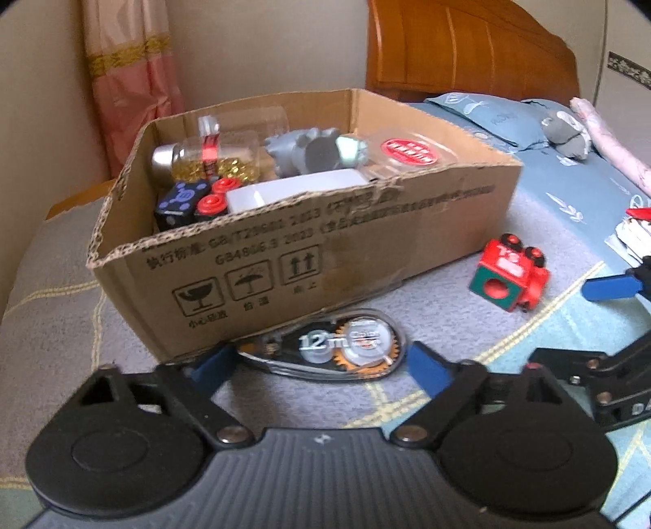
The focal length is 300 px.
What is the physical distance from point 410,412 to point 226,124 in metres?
0.290

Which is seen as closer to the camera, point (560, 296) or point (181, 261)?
point (181, 261)

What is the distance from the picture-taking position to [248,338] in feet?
0.492

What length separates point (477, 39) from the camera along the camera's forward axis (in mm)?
877

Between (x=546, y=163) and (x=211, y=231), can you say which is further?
(x=546, y=163)

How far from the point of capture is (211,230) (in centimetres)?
10.4

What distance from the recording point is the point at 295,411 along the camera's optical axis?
13.3cm

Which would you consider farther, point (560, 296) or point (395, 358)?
point (560, 296)

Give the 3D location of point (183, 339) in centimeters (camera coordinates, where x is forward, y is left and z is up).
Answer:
(13.4, 6.8, -3.2)

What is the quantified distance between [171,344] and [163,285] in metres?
0.040

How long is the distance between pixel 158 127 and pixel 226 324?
0.246 m

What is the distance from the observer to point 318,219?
12.4cm

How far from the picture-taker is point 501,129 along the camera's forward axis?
75.4cm

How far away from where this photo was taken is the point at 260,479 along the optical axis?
0.151 feet

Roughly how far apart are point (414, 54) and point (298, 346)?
1.141 meters

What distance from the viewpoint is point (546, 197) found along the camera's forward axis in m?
0.523

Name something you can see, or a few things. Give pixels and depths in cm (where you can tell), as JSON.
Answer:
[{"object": "cardboard box", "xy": [366, 240], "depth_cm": 14.4}, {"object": "black cube", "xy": [178, 201], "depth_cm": 17.4}, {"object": "grey toy", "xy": [309, 150], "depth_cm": 20.3}, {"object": "clear lidded tub", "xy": [407, 152]}, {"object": "white tray", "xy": [293, 191]}, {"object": "clear correction tape dispenser", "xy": [325, 352]}]

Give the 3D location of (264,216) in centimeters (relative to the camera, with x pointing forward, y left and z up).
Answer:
(11.0, 2.2, 2.1)
